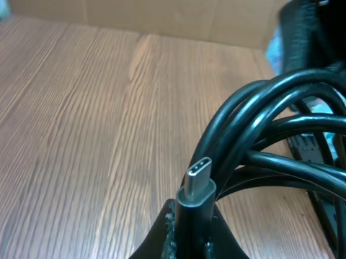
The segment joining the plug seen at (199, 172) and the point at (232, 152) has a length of 2.4 centimetres.
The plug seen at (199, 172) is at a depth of 7.2 centimetres.
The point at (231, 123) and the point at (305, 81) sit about 3.8 centimetres from each other.
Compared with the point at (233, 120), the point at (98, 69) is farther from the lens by 51.1 centimetres.
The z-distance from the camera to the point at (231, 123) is 9.0 centimetres.
